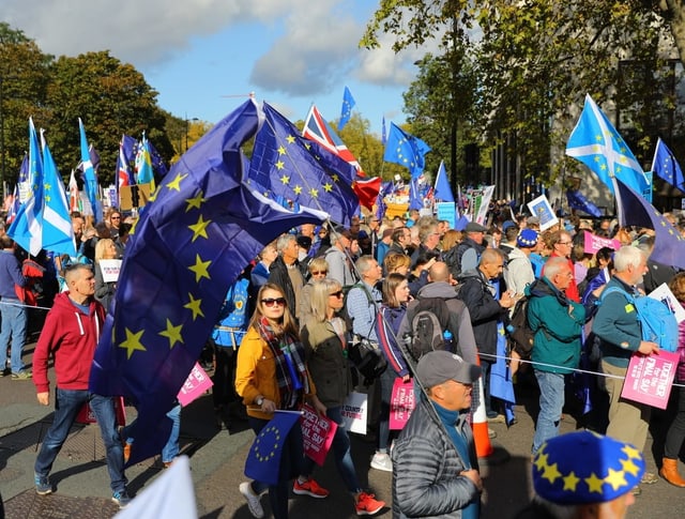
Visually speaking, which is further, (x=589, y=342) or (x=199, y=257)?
(x=589, y=342)

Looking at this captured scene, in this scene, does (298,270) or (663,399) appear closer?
(663,399)

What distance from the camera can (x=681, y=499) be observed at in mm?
5551

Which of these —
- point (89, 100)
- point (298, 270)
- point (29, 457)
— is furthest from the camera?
point (89, 100)

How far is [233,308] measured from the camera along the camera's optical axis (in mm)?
7328

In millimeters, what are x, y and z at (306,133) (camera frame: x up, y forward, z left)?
(1974, 11164, 560)

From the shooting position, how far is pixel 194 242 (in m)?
3.85

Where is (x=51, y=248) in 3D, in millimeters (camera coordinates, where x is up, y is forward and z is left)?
(135, 9000, 3662)

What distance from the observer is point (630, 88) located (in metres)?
17.3

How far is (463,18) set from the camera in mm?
15484

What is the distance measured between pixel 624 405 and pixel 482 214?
826 cm

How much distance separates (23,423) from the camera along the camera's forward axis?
735 cm

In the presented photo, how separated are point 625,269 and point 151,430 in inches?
149

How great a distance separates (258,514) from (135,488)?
1.44 meters

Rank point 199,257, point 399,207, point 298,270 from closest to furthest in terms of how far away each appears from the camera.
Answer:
point 199,257 → point 298,270 → point 399,207

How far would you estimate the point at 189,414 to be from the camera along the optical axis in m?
7.72

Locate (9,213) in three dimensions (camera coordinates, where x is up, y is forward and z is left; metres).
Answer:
(1.26, 19.52, 9.11)

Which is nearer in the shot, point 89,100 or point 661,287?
point 661,287

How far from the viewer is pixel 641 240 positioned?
8609 millimetres

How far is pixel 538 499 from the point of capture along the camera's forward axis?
2146mm

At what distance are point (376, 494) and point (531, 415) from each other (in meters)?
2.71

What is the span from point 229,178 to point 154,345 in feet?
3.21

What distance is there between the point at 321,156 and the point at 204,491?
3.36 metres
